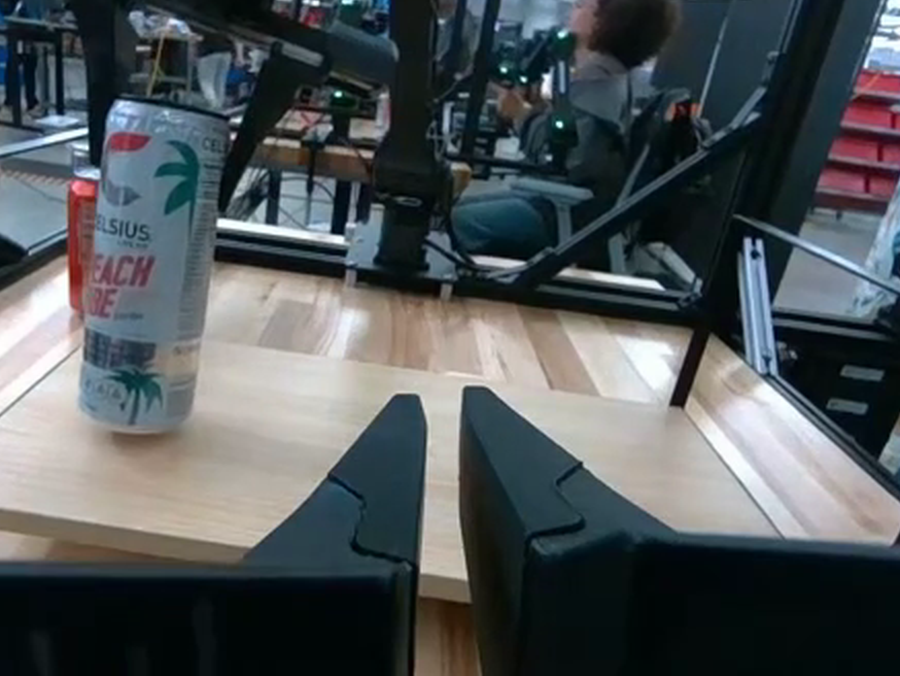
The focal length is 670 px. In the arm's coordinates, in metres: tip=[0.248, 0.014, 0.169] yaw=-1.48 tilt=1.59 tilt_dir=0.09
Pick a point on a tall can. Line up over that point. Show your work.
Tall can: at (147, 266)
Where the gripper would land: below the picture
Offset right in the picture ≈ -0.103 m
Offset up in the picture ≈ 0.191 m
Picture right, in the arm's axes = (cos(yaw), sin(yaw)) = (cos(-1.48), sin(-1.48)) = (0.091, -0.996)
Picture up, in the arm's axes = (-sin(yaw), cos(yaw)) = (0.996, 0.091)
Move = offset right · picture right + offset up · picture up = -0.103 · (0.091, -0.996) + 0.191 · (0.996, 0.091) = (0.181, 0.120) m
New position = tip + move = (0.248, 0.014) + (0.181, 0.120) = (0.429, 0.134) m
Distance to move = √(0.181² + 0.120²) = 0.217 m
Lined up already (within 0.02 m)? 0.217 ≥ 0.02, so no
